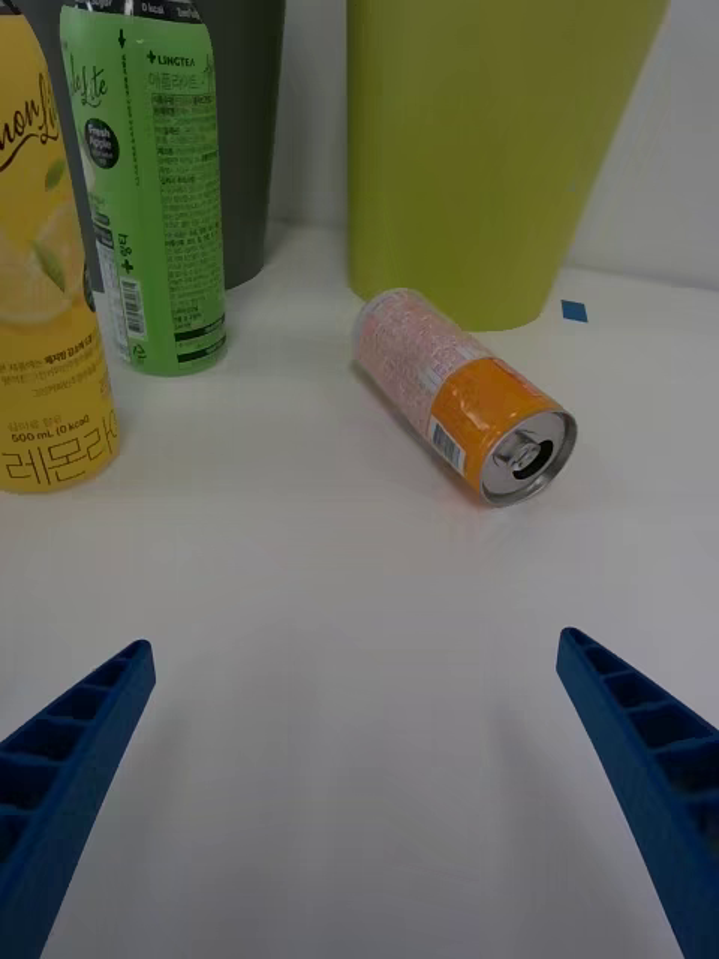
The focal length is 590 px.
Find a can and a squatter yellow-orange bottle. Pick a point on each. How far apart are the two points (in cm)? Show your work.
Can: at (505, 438), depth ≈ 24.3 cm
Squatter yellow-orange bottle: at (56, 405), depth ≈ 22.8 cm
Offset across the image ≈ 17.9 cm
Depth offset = 24.3 - 22.8 = 1.5 cm
Distance = √(offset across the image² + depth offset²) = √(17.9² + 1.5²) = 18.0 cm
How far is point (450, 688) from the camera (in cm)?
19.9
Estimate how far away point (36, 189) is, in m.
0.187
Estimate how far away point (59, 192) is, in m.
0.197
